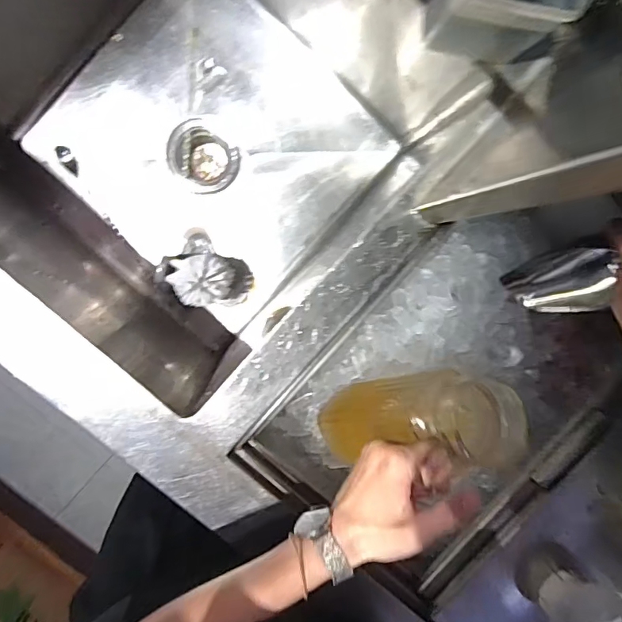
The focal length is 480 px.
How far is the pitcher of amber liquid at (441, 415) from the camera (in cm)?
49.5
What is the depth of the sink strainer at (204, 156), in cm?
76.2
